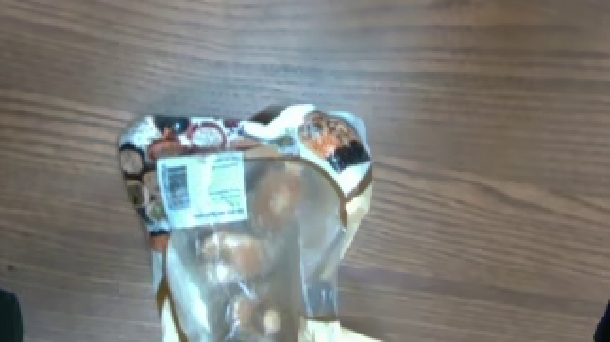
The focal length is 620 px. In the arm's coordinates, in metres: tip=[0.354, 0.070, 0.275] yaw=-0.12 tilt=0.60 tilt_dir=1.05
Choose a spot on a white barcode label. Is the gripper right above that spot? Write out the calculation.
White barcode label: at (201, 182)
Going straight down, the gripper lands at: (181, 201)
Error right in the picture ≈ 0.010 m
Error up in the picture ≈ 0.011 m
Picture right, in the arm's axes = (cos(yaw), sin(yaw)) = (cos(-0.12), sin(-0.12)) = (0.993, -0.120)
Picture up, in the arm's axes = (-sin(yaw), cos(yaw)) = (0.120, 0.993)
Move = error right × picture right + error up × picture up = 0.010 × (0.993, -0.120) + 0.011 × (0.120, 0.993) = (0.011, 0.010) m
Target = tip + move = (0.354, 0.070) + (0.011, 0.010) = (0.365, 0.080) m
Distance to move = √(0.011² + 0.010²) = 0.015 m
Lined up (within 0.02 m)? 0.015 < 0.02, so yes
